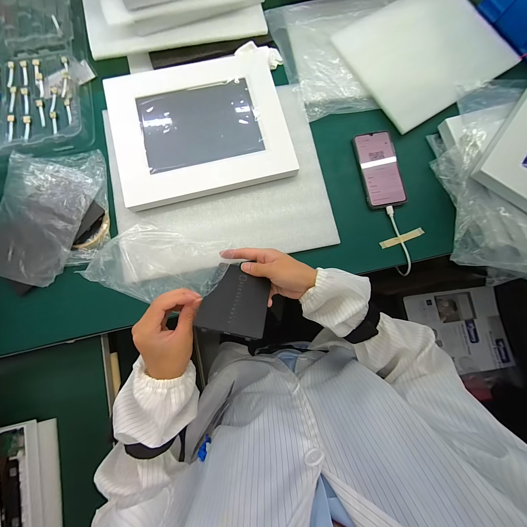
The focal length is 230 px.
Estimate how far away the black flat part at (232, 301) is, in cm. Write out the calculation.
Edges: (238, 264), (222, 333)
Physical size across the line of sight ~ 9.5 cm
Size in the image = sqrt((238 - 222)**2 + (333 - 264)**2) = 71 px
Distance from the camera = focal length * physical size / size in the image = 230 * 9.5 / 71 = 30.8 cm
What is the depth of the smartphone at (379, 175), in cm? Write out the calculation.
Edges: (370, 133), (388, 206)
Physical size across the line of sight ~ 14.2 cm
Size in the image = sqrt((388 - 370)**2 + (206 - 133)**2) = 75 px
Distance from the camera = focal length * physical size / size in the image = 230 * 14.2 / 75 = 43.5 cm
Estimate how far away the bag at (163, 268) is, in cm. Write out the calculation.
Edges: (97, 252), (219, 280)
Physical size across the line of sight ~ 19.2 cm
Size in the image = sqrt((219 - 97)**2 + (280 - 252)**2) = 125 px
Distance from the camera = focal length * physical size / size in the image = 230 * 19.2 / 125 = 35.3 cm
